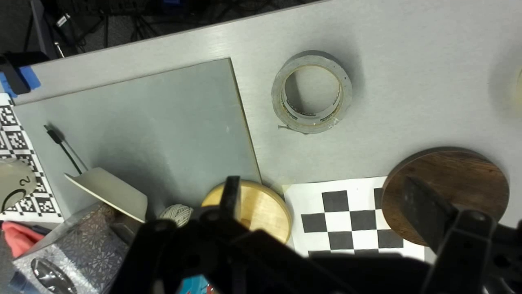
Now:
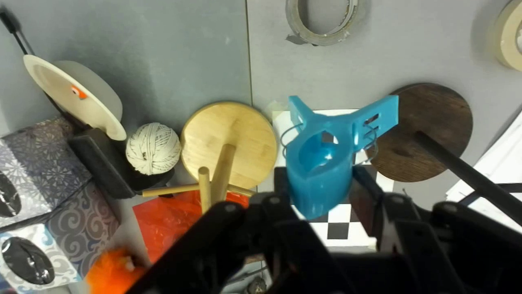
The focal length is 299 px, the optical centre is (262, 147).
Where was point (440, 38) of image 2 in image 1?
[451, 102]
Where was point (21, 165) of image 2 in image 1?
[71, 261]
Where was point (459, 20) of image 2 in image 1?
[471, 81]
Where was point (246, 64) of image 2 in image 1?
[248, 147]
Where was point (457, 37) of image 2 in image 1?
[472, 98]
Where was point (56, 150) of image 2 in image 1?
[99, 237]
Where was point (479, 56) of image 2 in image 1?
[505, 114]
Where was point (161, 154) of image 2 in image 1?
hidden
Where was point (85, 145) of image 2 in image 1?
[122, 231]
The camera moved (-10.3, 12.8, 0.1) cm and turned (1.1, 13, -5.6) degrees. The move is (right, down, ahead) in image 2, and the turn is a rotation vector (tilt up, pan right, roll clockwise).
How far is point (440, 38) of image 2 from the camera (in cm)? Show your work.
Match in image 1: (451, 102)
Lens distortion: small
Without the rotation = (451, 102) rotated by (-1.1, -13, 5.6) degrees = (369, 126)
Disparity in y = 126 - 38 = 88 px
Pixels from centre = 126 - 147 = -21 px
Depth = (focal length * move down - pixels from centre * move ahead) / disparity = (299 * 12.8 - (-21) * 0.1) / 88 = (3827.2 - (-2.1)) / 88 = 3829.3 / 88 = 43.5 cm
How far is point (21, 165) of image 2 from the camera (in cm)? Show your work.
Match in image 1: (71, 261)
Lens distortion: small
Without the rotation = (71, 261) rotated by (-1.1, -13, 5.6) degrees = (-59, 265)
Disparity in y = 265 - 165 = 100 px
Pixels from centre = 265 - 147 = 118 px
Depth = (focal length * move down - pixels from centre * move ahead) / disparity = (299 * 12.8 - 118 * 0.1) / 100 = (3827.2 - 11.8) / 100 = 3815.4 / 100 = 38.2 cm
